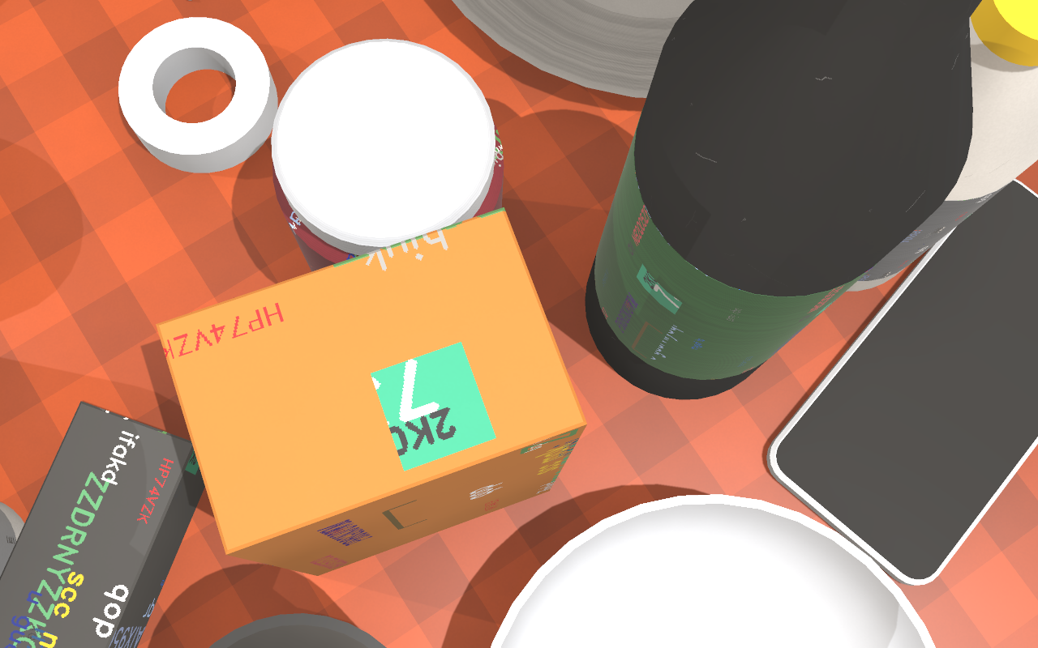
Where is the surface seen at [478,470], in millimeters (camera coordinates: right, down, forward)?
(-10, 37, 292)

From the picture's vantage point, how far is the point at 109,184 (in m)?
0.461

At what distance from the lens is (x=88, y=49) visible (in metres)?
0.475

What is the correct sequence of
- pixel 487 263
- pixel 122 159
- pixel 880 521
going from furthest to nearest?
pixel 122 159
pixel 880 521
pixel 487 263

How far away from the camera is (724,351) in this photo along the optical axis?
1.196ft

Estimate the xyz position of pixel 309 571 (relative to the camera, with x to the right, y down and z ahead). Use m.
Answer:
(-0.071, 0.084, 0.396)

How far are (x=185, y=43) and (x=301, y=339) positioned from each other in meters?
0.219

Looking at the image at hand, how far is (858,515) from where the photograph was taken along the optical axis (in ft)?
1.414

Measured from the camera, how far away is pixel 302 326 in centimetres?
28.5

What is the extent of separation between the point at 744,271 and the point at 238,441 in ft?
0.424

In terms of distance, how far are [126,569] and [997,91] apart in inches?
12.12

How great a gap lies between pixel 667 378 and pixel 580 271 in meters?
0.065

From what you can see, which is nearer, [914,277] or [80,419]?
[80,419]

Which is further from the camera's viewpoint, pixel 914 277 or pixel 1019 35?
pixel 914 277

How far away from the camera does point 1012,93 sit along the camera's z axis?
1.047ft

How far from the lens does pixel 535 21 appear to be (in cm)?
46.8

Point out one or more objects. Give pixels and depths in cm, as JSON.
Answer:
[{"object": "phone", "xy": [928, 399], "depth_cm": 44.2}, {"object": "jar", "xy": [382, 150], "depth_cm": 32.9}]

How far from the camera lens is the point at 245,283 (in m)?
0.453
